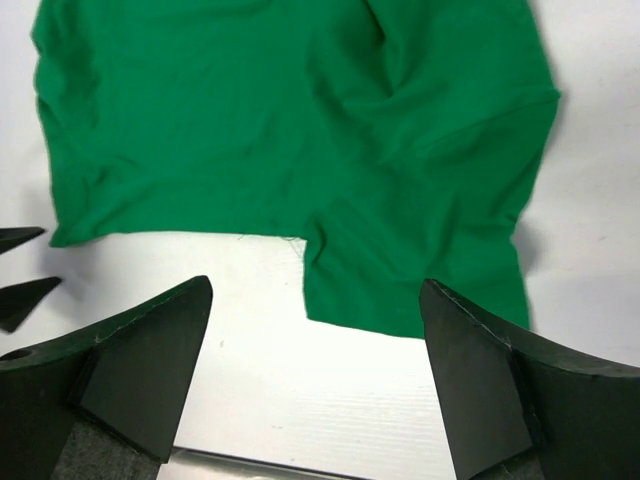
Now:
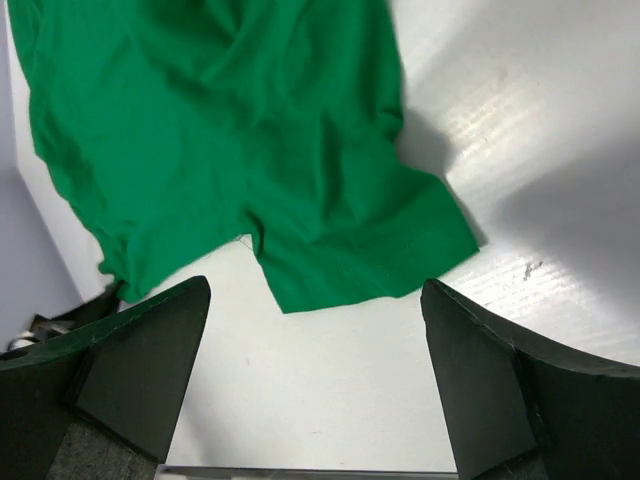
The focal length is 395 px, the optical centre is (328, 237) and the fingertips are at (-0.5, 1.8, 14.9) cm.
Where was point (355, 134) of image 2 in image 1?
[474, 220]
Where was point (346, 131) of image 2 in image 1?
[464, 212]
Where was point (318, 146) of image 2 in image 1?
[442, 215]
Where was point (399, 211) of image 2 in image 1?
[481, 288]
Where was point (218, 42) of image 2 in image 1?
[378, 86]
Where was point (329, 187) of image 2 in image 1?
[441, 250]
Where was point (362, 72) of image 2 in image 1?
[505, 183]
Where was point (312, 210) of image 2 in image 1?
[418, 261]
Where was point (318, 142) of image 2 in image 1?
[443, 212]
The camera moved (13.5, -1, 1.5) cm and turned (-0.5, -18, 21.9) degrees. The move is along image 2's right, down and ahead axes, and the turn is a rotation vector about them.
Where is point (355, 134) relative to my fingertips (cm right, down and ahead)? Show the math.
Same point in image 1: (474, 220)
Lens distortion: small
With the camera's turn undone = (474, 220) rotated by (0.5, 18, -21.9) degrees = (614, 123)
Shift in x = 614 - 355 = 259 px
Pixels from centre = 614 - 328 = 286 px
Depth = (focal length * move right - pixels from centre * move ahead) / shift = (395 * 13.5 - 286 * 1.5) / 259 = (5332.5 - 429) / 259 = 4903.5 / 259 = 18.9 cm
Right of the camera = (x - centre x) * depth / focal length = (355 - 328) * 18.9 / 395 = 1.3 cm
Down from the camera = (y - centre y) * depth / focal length = (134 - 237) * 18.9 / 395 = -4.9 cm
From the fingertips = (right, down, depth) - fingertips = (1.3, -4.9, 18.9) - (-0.5, 1.8, 14.9) = (1.8, -6.7, 4.0) cm
Between the fingers? no
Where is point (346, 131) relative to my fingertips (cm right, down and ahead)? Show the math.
Same point in image 1: (464, 212)
Lens distortion: small
With the camera's turn undone = (464, 212) rotated by (0.5, 18, -21.9) degrees = (597, 120)
Shift in x = 597 - 346 = 251 px
Pixels from centre = 597 - 328 = 269 px
Depth = (focal length * move right - pixels from centre * move ahead) / shift = (395 * 13.5 - 269 * 1.5) / 251 = (5332.5 - 403.5) / 251 = 4929 / 251 = 19.6 cm
Right of the camera = (x - centre x) * depth / focal length = (346 - 328) * 19.6 / 395 = 0.9 cm
Down from the camera = (y - centre y) * depth / focal length = (131 - 237) * 19.6 / 395 = -5.3 cm
From the fingertips = (right, down, depth) - fingertips = (0.9, -5.3, 19.6) - (-0.5, 1.8, 14.9) = (1.4, -7.1, 4.7) cm
Between the fingers? no
